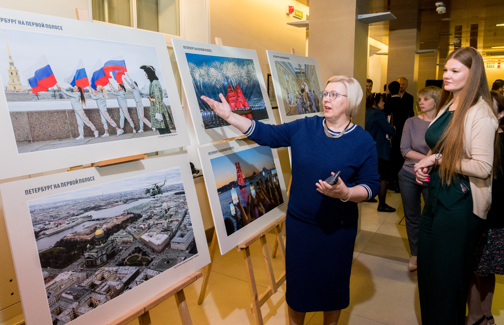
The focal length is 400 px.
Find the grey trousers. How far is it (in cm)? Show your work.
Position in the image: (412, 205)
Edges: (410, 172), (416, 255)
Size in pixels = √((416 − 410)² + (255 − 172)²) = 83 px
True size ≈ 62.8 cm
Distance = focal length × true size / size in pixels = 400 × 62.8 / 83 = 302.7 cm
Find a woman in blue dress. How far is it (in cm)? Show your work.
Position in the image: (320, 196)
Edges: (324, 323), (328, 79)
Size in pixels = √((328 − 324)² + (323 − 79)²) = 244 px
True size ≈ 120.8 cm
Distance = focal length × true size / size in pixels = 400 × 120.8 / 244 = 198.0 cm
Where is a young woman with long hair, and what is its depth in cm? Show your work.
Position in the image: (454, 188)
Edges: (440, 323), (470, 47)
Size in pixels = √((470 − 440)² + (323 − 47)²) = 278 px
True size ≈ 135.9 cm
Distance = focal length × true size / size in pixels = 400 × 135.9 / 278 = 195.5 cm
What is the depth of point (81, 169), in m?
1.513
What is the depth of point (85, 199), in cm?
151.9
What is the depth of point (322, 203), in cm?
191.7
